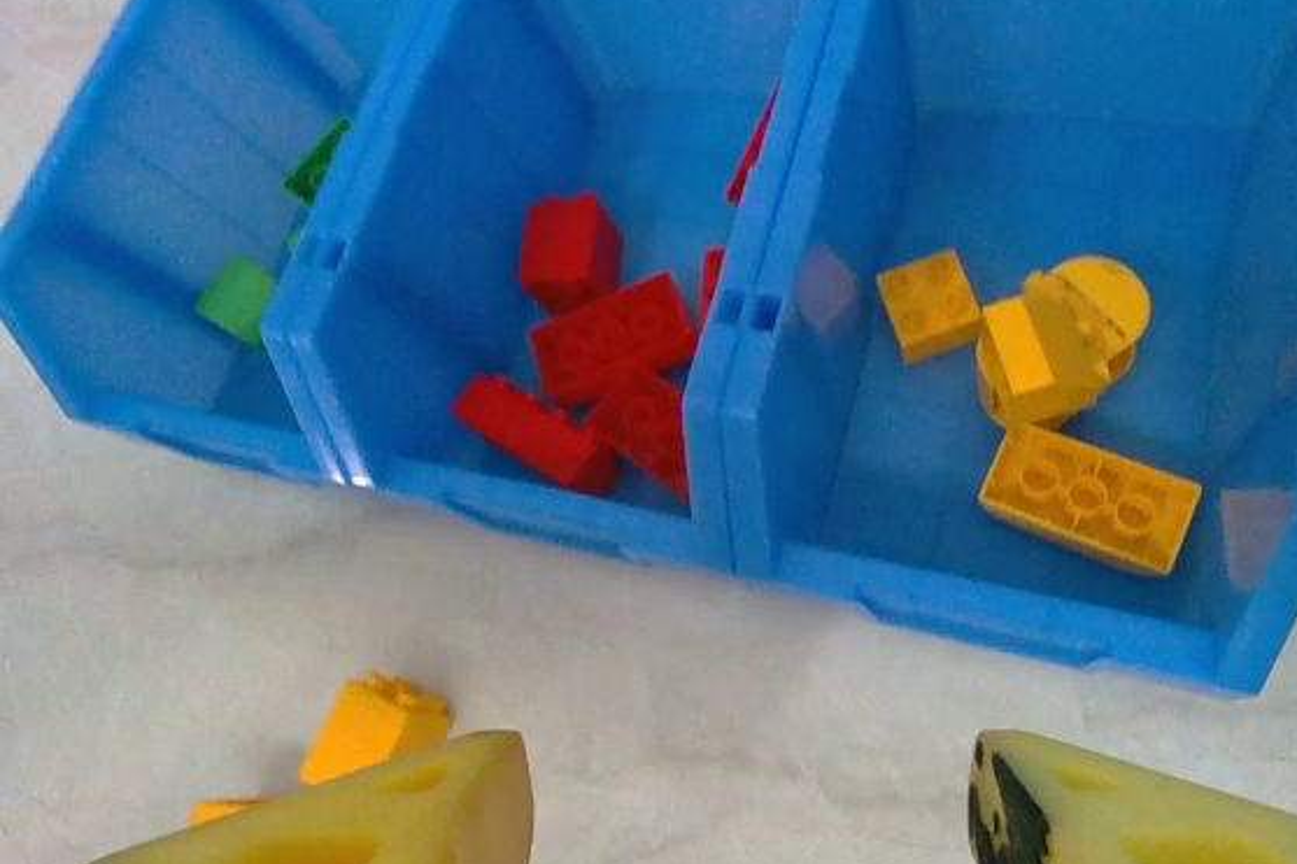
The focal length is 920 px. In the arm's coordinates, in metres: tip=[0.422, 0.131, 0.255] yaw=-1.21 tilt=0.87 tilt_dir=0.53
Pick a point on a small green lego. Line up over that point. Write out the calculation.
Small green lego: pixel (236, 303)
Going straight down, the gripper lands at: (891, 799)
Gap right in the picture ≈ -0.280 m
Gap up in the picture ≈ 0.213 m
Picture right, in the arm's axes = (cos(yaw), sin(yaw)) = (cos(-1.21), sin(-1.21)) = (0.353, -0.936)
Picture up, in the arm's axes = (-sin(yaw), cos(yaw)) = (0.936, 0.353)
Move = gap right × picture right + gap up × picture up = -0.280 × (0.353, -0.936) + 0.213 × (0.936, 0.353) = (0.101, 0.337) m
Target = tip + move = (0.422, 0.131) + (0.101, 0.337) = (0.523, 0.468) m
Distance to move = √(0.101² + 0.337²) = 0.352 m
Lined up to begin with (within 0.02 m)? 0.352 ≥ 0.02, so no
